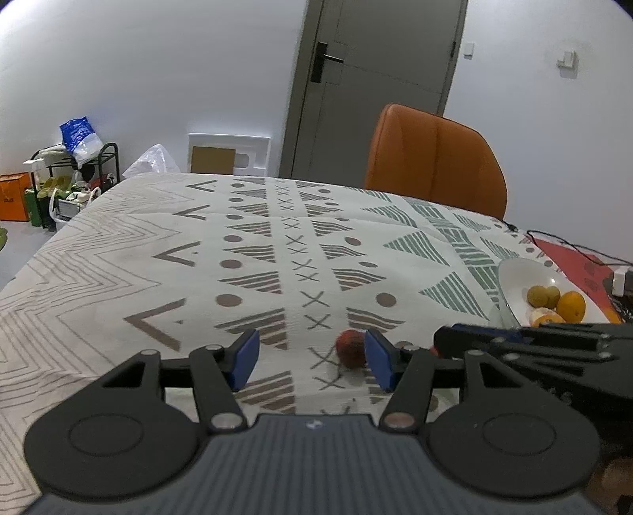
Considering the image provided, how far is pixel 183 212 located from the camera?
0.314m

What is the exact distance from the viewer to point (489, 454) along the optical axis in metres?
0.043

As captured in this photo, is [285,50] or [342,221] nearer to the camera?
[342,221]

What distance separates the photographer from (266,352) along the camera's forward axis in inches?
7.32

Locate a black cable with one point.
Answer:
(570,246)

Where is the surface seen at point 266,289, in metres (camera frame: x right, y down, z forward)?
(-0.037, 0.019, 0.228)

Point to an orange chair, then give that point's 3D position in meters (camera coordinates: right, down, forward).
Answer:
(435, 158), at (0.335, -0.293, 0.728)

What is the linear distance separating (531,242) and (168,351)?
23.76 inches

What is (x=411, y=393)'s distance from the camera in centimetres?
7.1

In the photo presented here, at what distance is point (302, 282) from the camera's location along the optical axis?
24.0 cm

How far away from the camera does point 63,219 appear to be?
3.771 ft

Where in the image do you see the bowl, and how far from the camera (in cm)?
(518, 277), 28.0 cm

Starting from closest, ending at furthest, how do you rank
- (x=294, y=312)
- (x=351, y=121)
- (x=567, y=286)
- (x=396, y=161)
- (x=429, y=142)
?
(x=294, y=312)
(x=567, y=286)
(x=396, y=161)
(x=429, y=142)
(x=351, y=121)

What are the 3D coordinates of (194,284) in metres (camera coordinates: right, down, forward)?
(-0.094, 0.015, 0.218)

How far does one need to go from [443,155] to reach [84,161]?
5.636 ft

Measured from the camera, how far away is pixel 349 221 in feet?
1.164

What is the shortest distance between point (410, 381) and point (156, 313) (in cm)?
17.7

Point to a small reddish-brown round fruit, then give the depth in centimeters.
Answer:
[350, 349], 18.0 centimeters

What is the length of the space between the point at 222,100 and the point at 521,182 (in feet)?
4.947

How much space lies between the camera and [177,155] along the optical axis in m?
1.483

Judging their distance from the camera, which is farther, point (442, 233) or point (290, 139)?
point (290, 139)
